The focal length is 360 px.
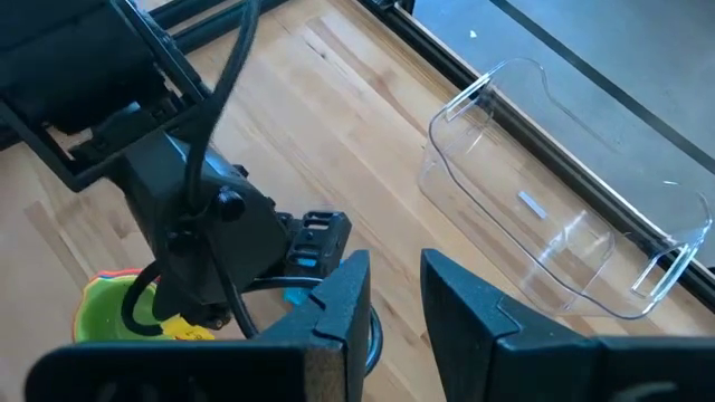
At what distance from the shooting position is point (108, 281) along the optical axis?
0.31 m

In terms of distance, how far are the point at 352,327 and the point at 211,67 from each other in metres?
0.51

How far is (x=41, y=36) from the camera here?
15.3 centimetres

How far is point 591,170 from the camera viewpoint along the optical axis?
462 millimetres

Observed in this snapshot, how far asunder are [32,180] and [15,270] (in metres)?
0.10

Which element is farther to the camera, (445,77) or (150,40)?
(445,77)

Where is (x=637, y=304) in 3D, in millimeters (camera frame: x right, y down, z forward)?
(313, 117, 411)

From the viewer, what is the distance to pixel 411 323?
38.4cm

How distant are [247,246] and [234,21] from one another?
0.44m

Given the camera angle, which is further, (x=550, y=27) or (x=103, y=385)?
(x=550, y=27)

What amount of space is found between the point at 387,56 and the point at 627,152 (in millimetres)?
1525

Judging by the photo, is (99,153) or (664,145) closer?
(99,153)

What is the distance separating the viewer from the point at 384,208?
0.43 m

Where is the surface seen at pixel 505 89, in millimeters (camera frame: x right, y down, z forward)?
(193, -154, 493)

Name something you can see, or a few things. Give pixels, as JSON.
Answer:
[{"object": "clear basket", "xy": [559, 212]}]

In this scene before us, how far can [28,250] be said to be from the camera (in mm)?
378

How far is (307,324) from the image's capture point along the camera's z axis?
2.46 inches

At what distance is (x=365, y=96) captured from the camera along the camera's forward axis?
0.49m
